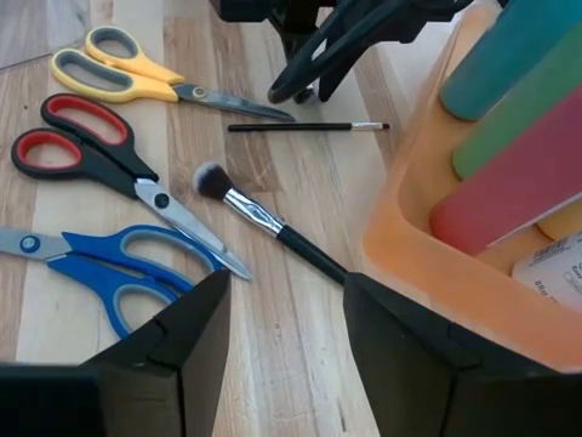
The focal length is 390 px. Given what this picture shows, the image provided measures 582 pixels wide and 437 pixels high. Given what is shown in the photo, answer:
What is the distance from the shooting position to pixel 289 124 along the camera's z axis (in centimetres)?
32.7

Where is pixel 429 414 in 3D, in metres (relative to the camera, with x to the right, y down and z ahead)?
(0.023, 0.032, 0.066)

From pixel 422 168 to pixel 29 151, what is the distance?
0.996 ft

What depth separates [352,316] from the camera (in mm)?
100

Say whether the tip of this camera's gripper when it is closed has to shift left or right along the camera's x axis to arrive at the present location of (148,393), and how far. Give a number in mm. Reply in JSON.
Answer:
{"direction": "left", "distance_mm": 17}

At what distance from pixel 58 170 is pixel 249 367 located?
178 mm

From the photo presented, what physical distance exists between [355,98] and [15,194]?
285mm

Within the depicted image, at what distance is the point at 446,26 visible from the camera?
0.458 metres

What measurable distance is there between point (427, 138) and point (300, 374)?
0.766ft

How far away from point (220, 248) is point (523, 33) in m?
0.274

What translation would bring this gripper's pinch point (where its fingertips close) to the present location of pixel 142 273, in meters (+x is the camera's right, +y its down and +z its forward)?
(-0.093, 0.015, 0.129)

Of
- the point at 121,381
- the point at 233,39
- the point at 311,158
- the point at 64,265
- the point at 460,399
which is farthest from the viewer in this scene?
the point at 233,39

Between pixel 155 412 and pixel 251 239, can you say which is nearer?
pixel 155 412

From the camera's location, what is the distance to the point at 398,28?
0.784 ft

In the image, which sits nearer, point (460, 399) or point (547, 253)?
point (460, 399)

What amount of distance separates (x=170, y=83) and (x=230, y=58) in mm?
67

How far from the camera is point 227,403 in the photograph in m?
0.222

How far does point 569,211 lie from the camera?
0.313 m

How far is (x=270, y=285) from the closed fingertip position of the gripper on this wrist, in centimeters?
15.5

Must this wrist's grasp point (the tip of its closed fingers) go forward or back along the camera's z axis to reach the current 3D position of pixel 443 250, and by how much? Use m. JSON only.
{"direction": "forward", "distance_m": 0.121}

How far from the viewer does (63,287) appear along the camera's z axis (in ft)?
0.742

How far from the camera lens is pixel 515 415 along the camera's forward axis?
0.049m

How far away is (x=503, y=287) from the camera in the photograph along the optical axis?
0.234 metres

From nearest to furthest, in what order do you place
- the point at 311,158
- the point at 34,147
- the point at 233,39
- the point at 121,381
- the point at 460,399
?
the point at 121,381, the point at 460,399, the point at 34,147, the point at 311,158, the point at 233,39

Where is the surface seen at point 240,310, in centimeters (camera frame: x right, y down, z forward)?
(-3.2, 5.8, 24.9)

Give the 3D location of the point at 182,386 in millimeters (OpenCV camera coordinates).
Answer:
(-17, 26, 59)
